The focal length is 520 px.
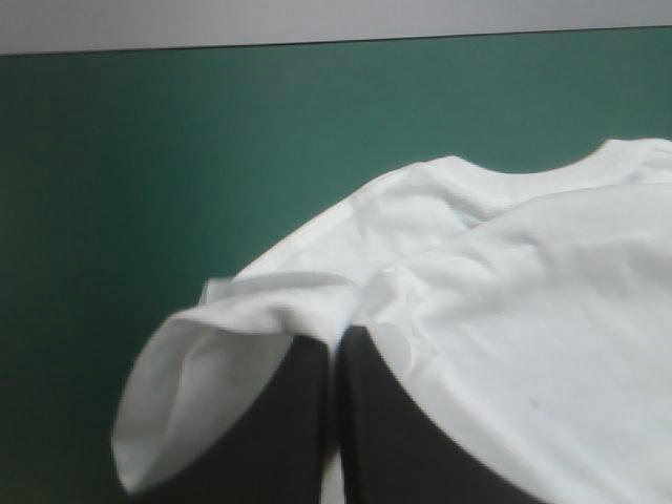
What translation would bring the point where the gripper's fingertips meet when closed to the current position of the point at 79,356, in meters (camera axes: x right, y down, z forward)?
(-0.138, 0.039, 0.164)

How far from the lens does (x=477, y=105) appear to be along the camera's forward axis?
390 mm

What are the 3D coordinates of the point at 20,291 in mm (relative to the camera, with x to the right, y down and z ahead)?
(-174, 36, 293)

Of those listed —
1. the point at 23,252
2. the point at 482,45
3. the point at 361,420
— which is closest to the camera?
the point at 361,420

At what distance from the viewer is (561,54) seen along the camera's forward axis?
1.378ft

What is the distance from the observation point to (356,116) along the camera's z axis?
371mm

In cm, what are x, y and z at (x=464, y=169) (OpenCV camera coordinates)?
(9.3, -4.0, 36.4)

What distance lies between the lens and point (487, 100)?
1.290 ft

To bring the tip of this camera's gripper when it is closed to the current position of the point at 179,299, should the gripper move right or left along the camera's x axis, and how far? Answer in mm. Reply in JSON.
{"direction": "left", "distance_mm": 91}

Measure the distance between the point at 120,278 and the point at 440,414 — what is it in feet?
0.65

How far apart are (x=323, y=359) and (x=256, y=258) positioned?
0.736ft

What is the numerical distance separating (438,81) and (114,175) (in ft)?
0.78

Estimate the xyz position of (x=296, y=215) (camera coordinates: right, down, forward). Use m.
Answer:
(-0.023, -0.007, 0.335)

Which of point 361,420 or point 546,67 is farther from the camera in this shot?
point 546,67

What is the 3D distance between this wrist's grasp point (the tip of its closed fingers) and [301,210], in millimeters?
222

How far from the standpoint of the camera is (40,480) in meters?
0.27

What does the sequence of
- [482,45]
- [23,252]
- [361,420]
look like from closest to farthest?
[361,420]
[23,252]
[482,45]

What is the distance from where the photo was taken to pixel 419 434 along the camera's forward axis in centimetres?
7.5

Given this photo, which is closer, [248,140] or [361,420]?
[361,420]

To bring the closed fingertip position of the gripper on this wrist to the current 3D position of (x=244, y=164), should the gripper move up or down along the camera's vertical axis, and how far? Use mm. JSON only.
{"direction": "up", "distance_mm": 72}

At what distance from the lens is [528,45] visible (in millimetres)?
419

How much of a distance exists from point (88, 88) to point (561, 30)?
0.36 metres

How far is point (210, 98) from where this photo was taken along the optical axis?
36.0cm

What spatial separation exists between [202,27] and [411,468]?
369 millimetres

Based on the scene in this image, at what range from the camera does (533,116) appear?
0.39 meters

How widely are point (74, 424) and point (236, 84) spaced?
23.5 centimetres

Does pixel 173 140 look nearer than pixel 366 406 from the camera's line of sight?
No
